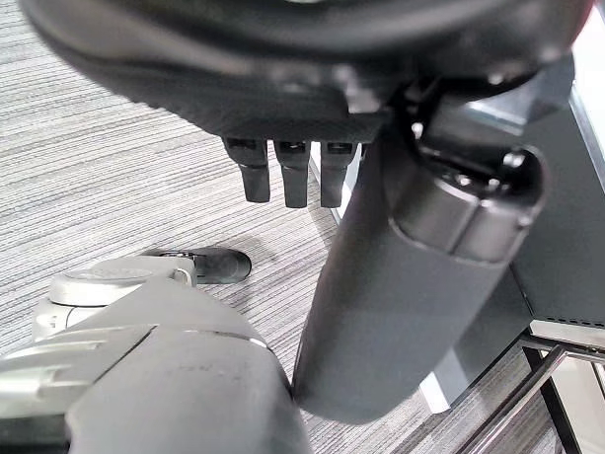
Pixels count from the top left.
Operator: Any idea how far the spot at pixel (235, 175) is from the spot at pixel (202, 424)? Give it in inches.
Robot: 21.0in
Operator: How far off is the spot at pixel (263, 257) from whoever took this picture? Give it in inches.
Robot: 22.9in
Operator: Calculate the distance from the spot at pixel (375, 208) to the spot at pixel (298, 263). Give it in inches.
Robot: 21.5in
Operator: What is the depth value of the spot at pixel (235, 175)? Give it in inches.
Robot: 23.4in
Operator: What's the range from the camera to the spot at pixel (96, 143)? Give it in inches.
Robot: 21.3in
